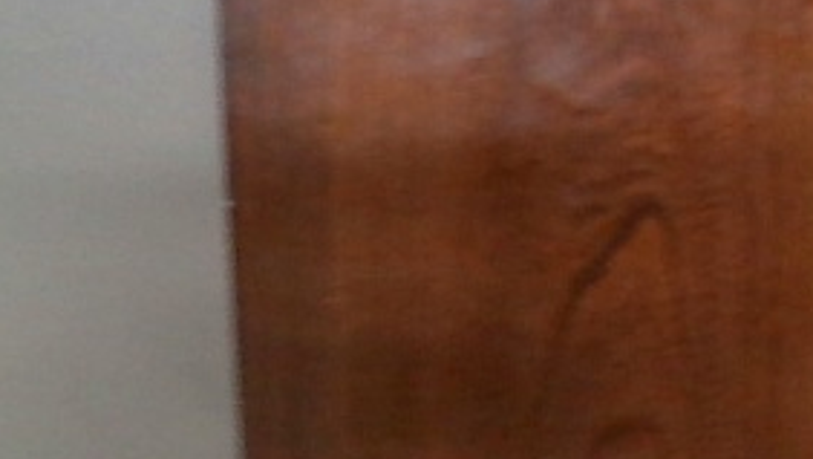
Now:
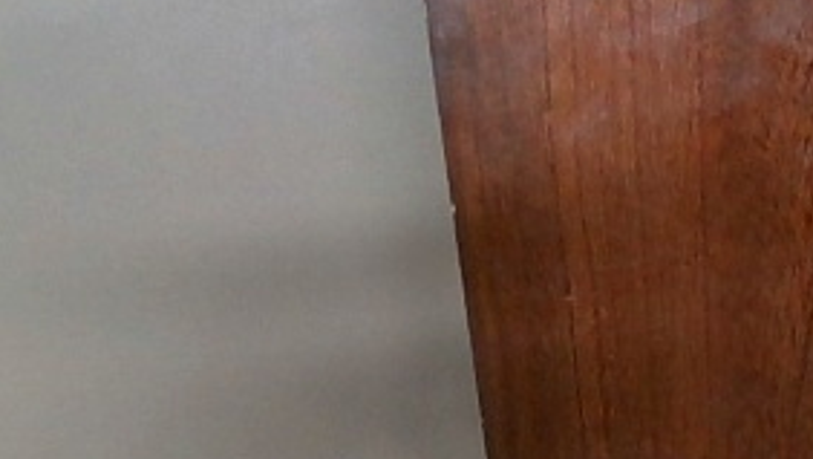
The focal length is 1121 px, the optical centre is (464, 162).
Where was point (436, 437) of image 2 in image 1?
hidden
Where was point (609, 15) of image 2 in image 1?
[392, 41]
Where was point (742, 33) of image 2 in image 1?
[516, 73]
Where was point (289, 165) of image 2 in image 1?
[132, 127]
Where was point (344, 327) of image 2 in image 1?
[171, 287]
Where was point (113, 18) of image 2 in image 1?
out of view
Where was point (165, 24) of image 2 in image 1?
out of view
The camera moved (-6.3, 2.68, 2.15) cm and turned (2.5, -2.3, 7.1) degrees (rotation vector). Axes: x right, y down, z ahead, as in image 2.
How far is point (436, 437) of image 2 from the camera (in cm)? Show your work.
Same point in image 1: hidden, so can't triangulate
Depth ≈ 62.3 cm
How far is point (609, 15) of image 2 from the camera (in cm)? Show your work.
Same point in image 1: (392, 41)
Lens distortion: small
Without the rotation = (392, 41) rotated by (-2.5, 2.3, -7.1) degrees = (426, 97)
Parallax in x = 426 - 609 = -183 px
Pixels from centre = 426 - 464 = -38 px
Depth = (focal length × move right - pixels from centre × move ahead) / parallax = (1121 × (-6.3) - (-38) × 2.15) / (-183) = (-7062.3 - (-81.7)) / (-183) = -6980.6 / (-183) = 38.1 cm
